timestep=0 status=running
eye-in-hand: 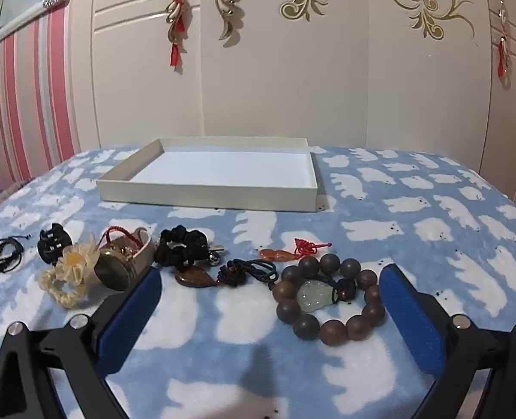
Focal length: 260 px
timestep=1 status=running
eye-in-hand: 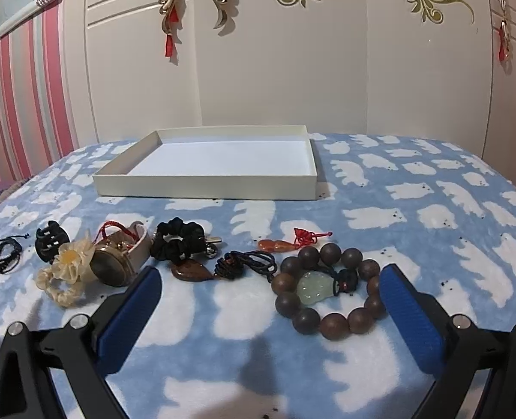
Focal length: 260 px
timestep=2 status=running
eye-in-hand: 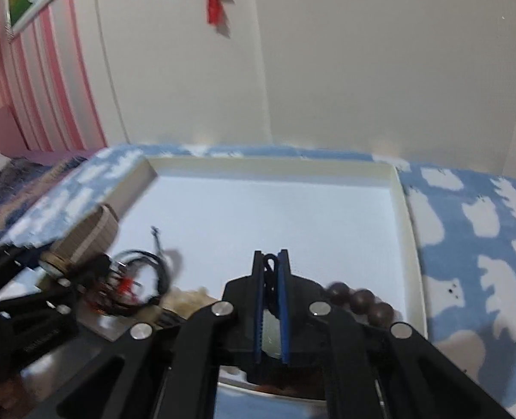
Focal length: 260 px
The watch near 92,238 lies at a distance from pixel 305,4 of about 33.9 centimetres.
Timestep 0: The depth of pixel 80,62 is 51.4 centimetres.
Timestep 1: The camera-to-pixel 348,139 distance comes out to 51.5 centimetres.
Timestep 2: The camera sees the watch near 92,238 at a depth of 17.2 centimetres.
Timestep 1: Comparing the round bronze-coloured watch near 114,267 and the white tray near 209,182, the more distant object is the white tray.
